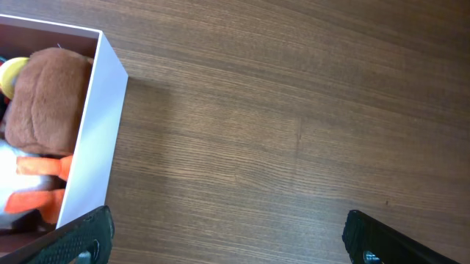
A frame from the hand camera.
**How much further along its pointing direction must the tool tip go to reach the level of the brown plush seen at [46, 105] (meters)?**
0.118 meters

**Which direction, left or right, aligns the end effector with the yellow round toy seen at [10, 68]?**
Left

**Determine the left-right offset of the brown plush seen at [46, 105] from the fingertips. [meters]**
0.159 meters left

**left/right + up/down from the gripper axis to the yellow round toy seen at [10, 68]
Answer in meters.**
0.224 meters left / 0.030 meters up

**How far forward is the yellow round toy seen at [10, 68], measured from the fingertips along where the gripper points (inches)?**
6.6 inches

